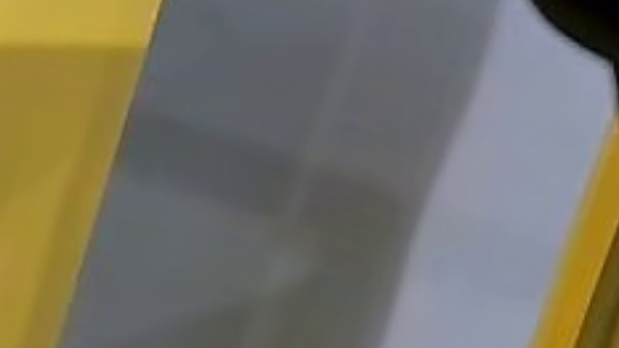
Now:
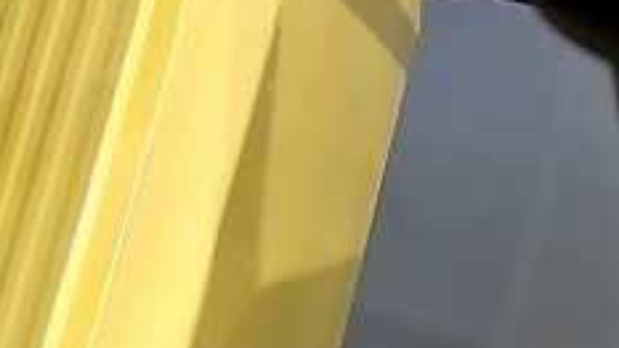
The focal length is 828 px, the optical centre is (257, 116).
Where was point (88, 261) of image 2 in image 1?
out of view
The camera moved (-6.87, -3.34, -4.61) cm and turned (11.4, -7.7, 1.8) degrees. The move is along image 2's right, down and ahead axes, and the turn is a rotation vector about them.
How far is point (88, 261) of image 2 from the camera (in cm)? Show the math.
In image 1: out of view, so can't triangulate
Depth: about 21.1 cm
